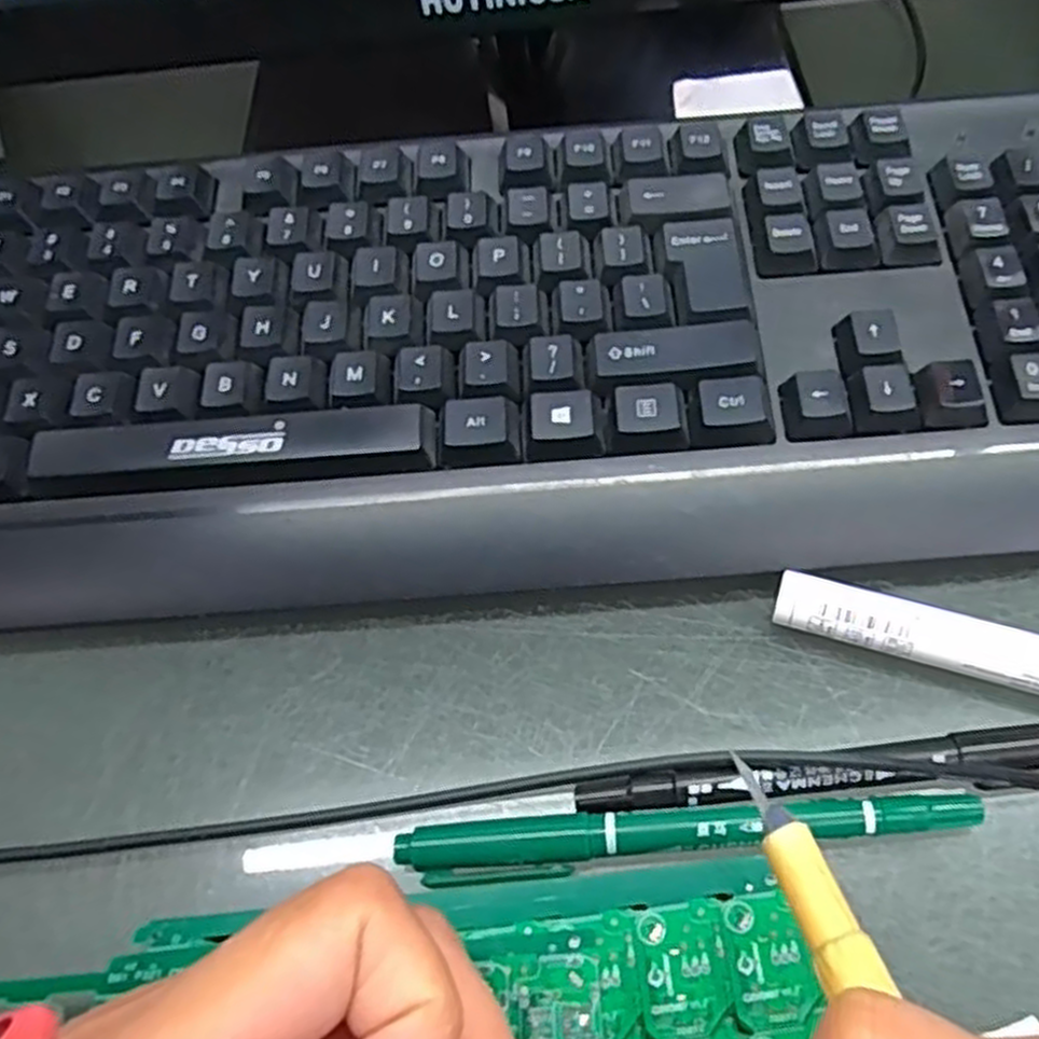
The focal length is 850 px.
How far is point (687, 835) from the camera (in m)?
0.20
